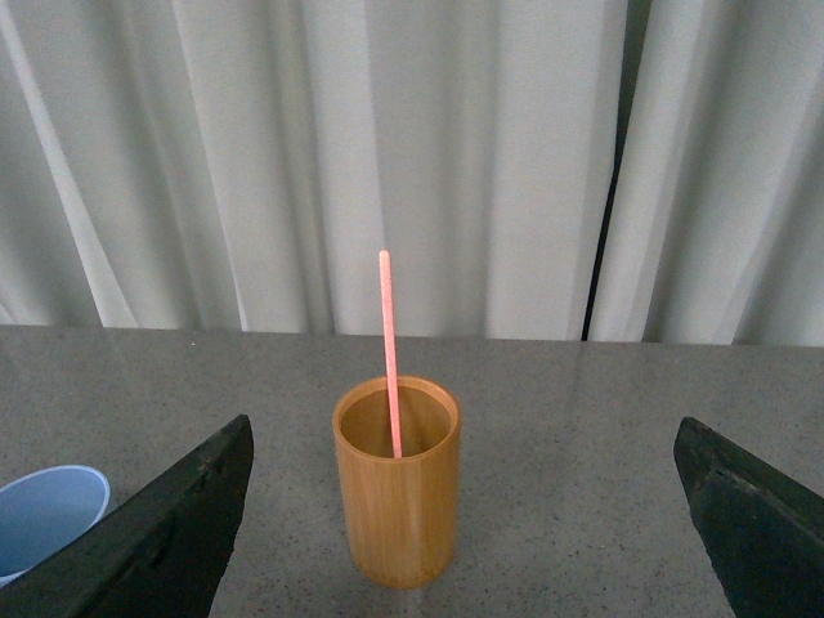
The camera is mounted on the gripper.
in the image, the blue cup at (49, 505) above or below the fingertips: below
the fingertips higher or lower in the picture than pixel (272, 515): higher
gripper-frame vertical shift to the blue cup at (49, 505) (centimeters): down: 20.2
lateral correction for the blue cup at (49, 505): left
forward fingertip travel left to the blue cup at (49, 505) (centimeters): 14.6
